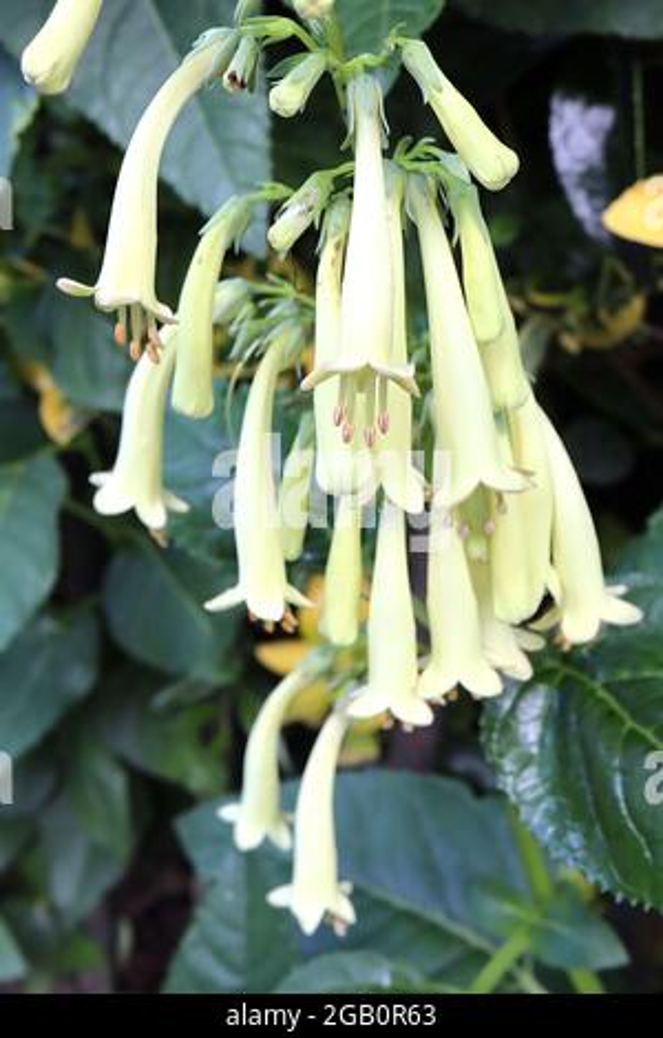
Judging from the image, how far is the flared flower mouth located at (367,389) from the flower tube located at (365,279)? Measure in inches. Just the number.

0.7

How far does the flower tube located at (365,279) lie from the point of view of this shot? Measure in inches. Just the number.

9.6

Q: distance between the surface at (584,12) and the flower bud located at (460,120)? Measure in inches. Just the number.

3.7

Guess how far the flower bud located at (460,120) is from the lens. Measure in inches. Just the number.

10.0

Give me the depth of the flared flower mouth located at (367,389). Measure in inches. Just the number.

10.0

Is the gap between the camera and the surface at (584,12) smaller than 6 inches? True or false?

false

How far into the scene is the surface at (493,438), counting from the camera? Measure in inches. Just the number.

10.2

Determine whether the surface at (348,427) is positioned at a distance of less than 23 inches from the camera. True or false?

true

